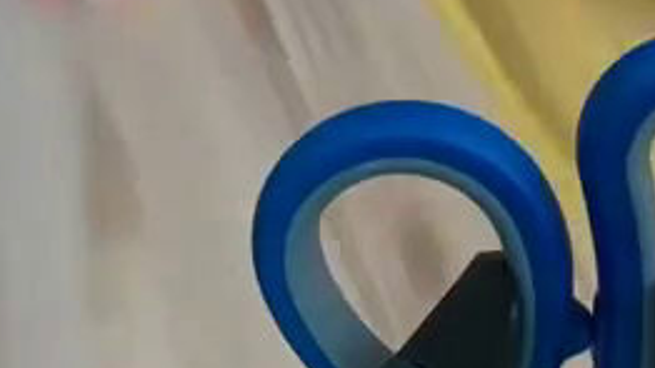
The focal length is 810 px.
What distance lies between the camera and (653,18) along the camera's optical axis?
12.80 inches

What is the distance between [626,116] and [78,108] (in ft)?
1.383

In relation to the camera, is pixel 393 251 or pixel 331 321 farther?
pixel 393 251

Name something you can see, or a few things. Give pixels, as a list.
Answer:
- blue-handled scissors (561,241)

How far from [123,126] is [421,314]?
205mm

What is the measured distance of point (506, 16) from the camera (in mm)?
363

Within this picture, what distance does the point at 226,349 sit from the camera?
0.374m

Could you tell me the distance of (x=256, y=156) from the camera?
405mm

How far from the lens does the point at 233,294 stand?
0.382 metres

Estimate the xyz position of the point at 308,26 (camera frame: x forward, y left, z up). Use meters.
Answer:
(0.420, 0.008, 0.080)

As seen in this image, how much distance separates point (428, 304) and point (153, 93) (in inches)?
7.96

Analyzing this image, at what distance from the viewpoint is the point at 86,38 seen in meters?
0.496

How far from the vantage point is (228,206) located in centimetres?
40.2

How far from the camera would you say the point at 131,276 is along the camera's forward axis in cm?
41.5

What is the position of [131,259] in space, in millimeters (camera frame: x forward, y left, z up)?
(419, 90, -35)

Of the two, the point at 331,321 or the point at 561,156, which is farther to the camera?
the point at 561,156

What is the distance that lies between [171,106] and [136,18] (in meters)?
0.070
